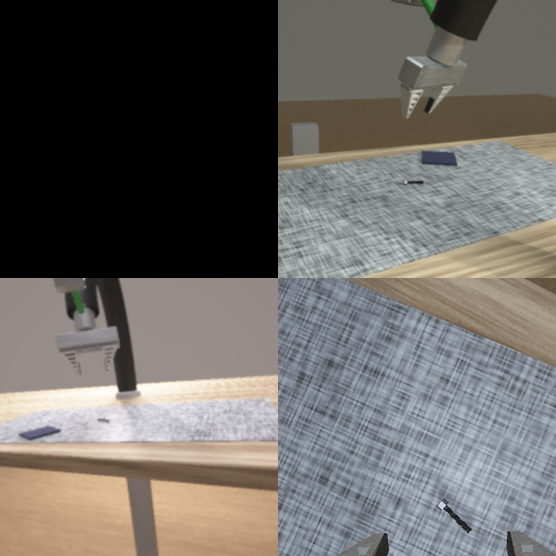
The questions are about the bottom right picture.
I need to know whether the bolt is less than 20 centimetres from the hand's fingertips.
1) No
2) Yes
2
